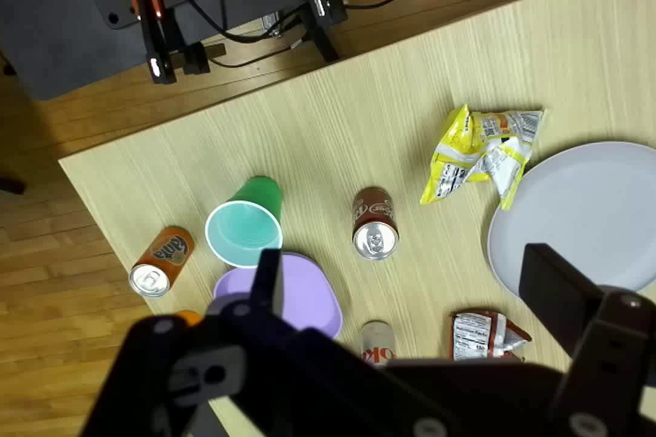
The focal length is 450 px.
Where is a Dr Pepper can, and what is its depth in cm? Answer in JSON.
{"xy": [373, 212], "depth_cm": 55.2}
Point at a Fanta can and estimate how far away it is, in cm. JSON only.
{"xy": [163, 261], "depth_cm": 59.9}
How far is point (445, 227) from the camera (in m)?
0.631
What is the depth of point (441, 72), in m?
0.538
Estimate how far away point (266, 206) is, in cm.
52.9
